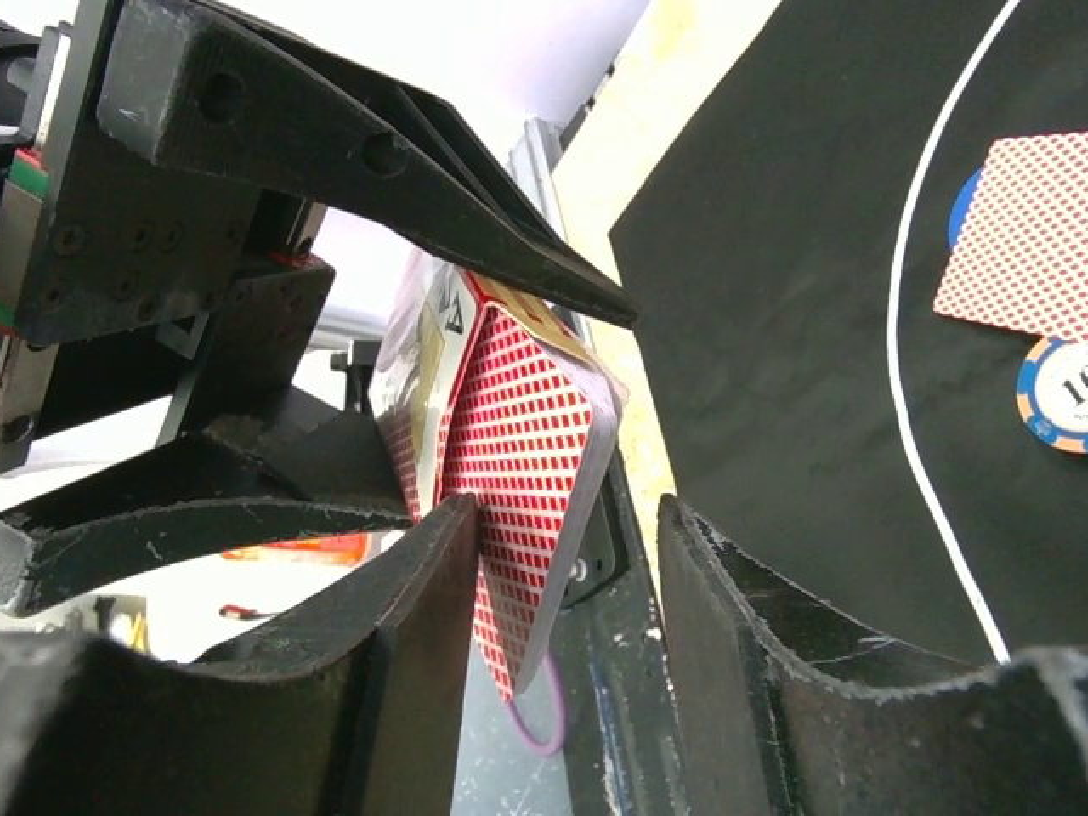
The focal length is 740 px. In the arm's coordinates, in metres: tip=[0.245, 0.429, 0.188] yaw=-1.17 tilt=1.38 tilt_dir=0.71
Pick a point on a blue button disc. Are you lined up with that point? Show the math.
Blue button disc: pixel (961, 208)
Where the gripper would land if lowered straight down: (1031, 608)
Offset right in the picture ≈ 0.015 m, after correcting for the viewing angle (in raw pixels, the point is left of the landing spot)
Offset up in the picture ≈ 0.140 m
Picture right, in the arm's axes = (cos(yaw), sin(yaw)) = (cos(-1.17), sin(-1.17)) = (0.390, -0.921)
Picture up, in the arm's axes = (-sin(yaw), cos(yaw)) = (0.921, 0.390)
Move = offset right * picture right + offset up * picture up = 0.015 * (0.390, -0.921) + 0.140 * (0.921, 0.390) = (0.135, 0.041) m
Target = tip + move = (0.245, 0.429) + (0.135, 0.041) = (0.380, 0.470) m
Length of the move = sqrt(0.135^2 + 0.041^2) = 0.141 m
Lined up (within 0.02 m)? 0.141 >= 0.02, so no
